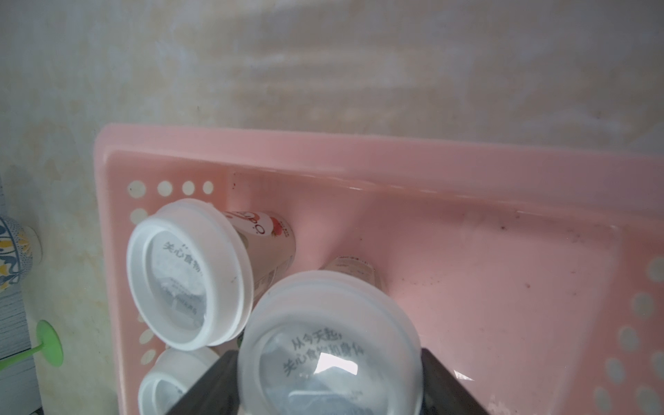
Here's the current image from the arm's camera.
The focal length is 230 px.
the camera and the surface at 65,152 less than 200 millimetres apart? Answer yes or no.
No.

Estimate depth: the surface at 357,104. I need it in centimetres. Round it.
15 centimetres.

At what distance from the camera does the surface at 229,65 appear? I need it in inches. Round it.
7 inches.

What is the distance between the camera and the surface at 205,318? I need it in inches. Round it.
4 inches.

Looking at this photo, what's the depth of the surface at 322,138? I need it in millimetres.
77 millimetres.

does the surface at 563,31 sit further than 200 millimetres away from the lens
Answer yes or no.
No.

